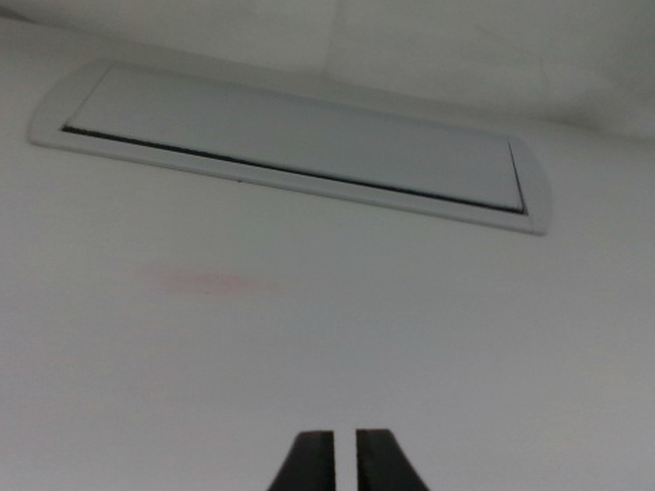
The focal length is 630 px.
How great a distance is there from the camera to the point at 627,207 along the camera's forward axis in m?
0.435

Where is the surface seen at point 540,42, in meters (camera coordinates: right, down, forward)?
(0.164, -0.156, 0.480)

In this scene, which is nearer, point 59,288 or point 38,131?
point 59,288

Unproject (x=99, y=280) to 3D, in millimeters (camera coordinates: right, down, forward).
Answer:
(-112, 17, 315)

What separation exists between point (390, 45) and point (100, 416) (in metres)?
0.350

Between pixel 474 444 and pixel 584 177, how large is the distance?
0.254m

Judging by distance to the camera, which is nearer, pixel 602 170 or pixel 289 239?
pixel 289 239

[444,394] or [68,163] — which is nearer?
[444,394]

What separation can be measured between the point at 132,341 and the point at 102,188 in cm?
10.9

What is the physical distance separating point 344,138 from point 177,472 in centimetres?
26.1

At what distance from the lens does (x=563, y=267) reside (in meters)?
0.380

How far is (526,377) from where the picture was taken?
0.316m

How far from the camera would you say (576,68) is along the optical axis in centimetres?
49.3

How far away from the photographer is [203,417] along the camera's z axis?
268 millimetres

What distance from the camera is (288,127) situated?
0.438m

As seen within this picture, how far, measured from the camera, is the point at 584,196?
1.436ft

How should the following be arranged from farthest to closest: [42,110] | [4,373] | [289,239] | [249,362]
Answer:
[42,110] → [289,239] → [249,362] → [4,373]

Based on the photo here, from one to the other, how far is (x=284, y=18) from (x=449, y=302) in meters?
0.264

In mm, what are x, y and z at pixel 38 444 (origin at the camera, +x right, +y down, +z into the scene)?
(-110, 76, 246)

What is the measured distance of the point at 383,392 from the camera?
29.8 centimetres

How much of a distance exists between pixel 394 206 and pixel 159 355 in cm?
17.2

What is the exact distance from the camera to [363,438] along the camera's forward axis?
0.096 meters

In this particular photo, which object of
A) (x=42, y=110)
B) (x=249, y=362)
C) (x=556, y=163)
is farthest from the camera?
(x=556, y=163)
